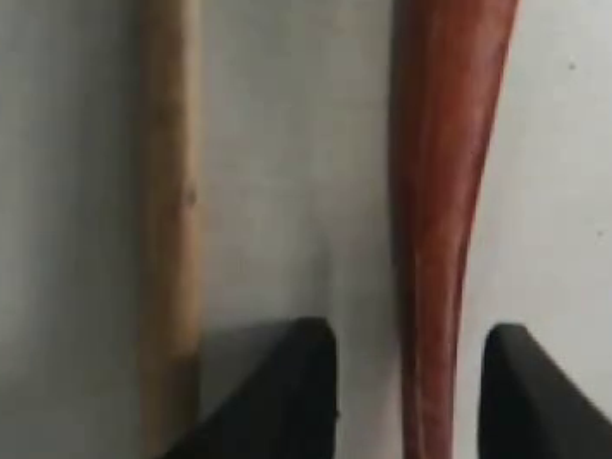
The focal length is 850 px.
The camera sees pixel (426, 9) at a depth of 106 millimeters.
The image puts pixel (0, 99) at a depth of 91 millimeters.
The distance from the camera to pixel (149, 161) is 101 millimeters.
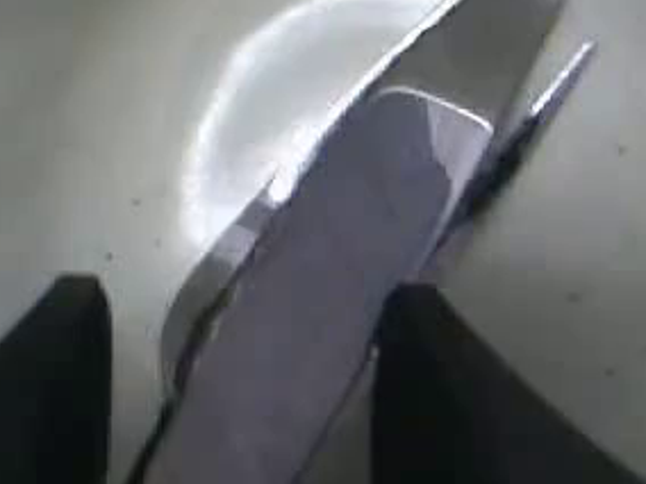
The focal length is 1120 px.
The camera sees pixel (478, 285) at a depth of 141 millimeters.
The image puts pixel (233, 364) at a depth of 126 millimeters.
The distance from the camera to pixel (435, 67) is 135 millimeters.
